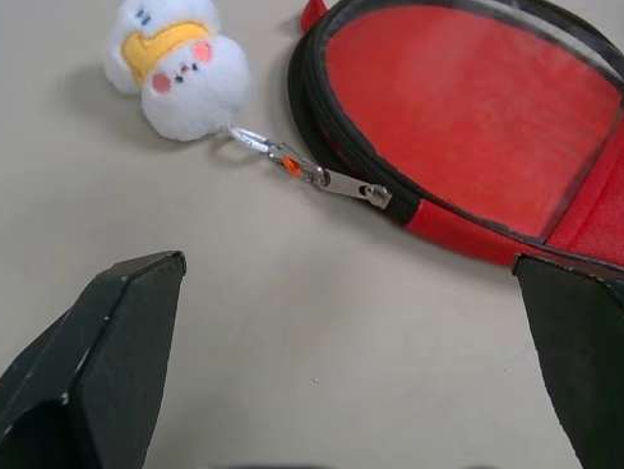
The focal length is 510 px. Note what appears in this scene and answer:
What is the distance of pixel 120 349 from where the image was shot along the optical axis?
2.71 inches

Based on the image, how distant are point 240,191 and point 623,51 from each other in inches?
10.15

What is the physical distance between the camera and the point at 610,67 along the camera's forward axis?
27.5 cm

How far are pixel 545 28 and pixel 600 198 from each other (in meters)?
0.12

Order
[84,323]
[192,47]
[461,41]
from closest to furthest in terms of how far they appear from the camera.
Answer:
[84,323], [192,47], [461,41]

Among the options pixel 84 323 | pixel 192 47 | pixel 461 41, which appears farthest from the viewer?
pixel 461 41

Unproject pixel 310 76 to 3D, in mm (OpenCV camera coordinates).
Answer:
(0, -70, 223)

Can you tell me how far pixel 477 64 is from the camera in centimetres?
25.9

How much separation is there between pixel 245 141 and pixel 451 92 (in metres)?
0.11

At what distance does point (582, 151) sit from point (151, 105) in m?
0.20

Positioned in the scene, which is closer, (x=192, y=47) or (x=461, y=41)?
(x=192, y=47)

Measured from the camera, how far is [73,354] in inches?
2.47

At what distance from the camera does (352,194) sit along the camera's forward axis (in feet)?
0.67

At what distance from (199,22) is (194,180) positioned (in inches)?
2.50

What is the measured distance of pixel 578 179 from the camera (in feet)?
0.75

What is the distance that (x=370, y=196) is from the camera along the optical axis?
202mm

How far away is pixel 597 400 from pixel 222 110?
0.555 ft

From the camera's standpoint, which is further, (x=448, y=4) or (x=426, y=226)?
(x=448, y=4)

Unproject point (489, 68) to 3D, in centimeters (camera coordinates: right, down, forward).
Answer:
(9.2, -8.6, 25.9)

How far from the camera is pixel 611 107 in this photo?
0.846ft

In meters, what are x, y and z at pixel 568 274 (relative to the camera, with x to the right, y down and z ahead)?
(0.043, 0.007, 0.085)

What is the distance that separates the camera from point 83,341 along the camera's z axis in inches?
2.52

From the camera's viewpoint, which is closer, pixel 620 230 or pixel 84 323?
pixel 84 323
